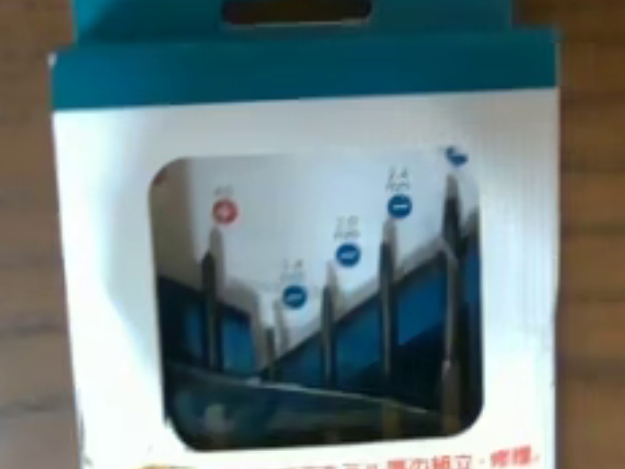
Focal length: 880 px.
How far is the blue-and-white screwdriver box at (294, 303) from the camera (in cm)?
13.2
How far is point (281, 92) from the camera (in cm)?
12.8
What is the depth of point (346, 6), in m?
0.15
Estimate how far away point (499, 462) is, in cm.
13.5
